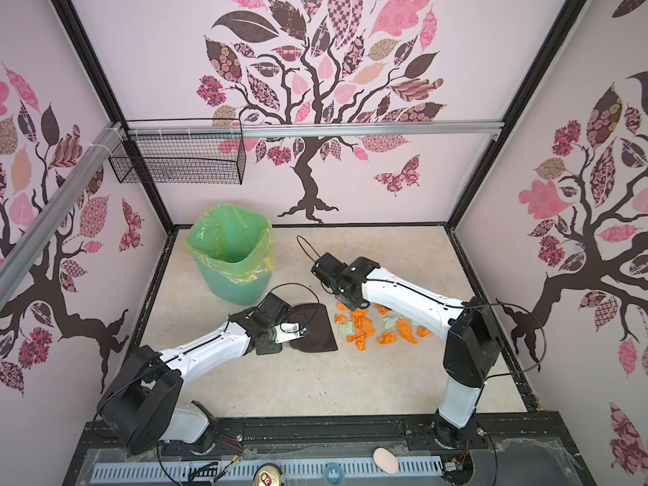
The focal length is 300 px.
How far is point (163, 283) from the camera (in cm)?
106.4
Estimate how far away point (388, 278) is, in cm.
58.0
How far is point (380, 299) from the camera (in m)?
0.58
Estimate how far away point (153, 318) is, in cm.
97.5
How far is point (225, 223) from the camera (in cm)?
97.1
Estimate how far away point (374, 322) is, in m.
0.96
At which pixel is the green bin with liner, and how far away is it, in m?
(232, 247), 1.075 m
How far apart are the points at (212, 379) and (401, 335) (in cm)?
58.1
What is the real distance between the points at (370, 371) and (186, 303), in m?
0.63
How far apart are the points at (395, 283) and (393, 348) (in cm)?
42.4
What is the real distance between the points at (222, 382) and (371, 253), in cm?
68.9
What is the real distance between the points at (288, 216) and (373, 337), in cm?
58.8
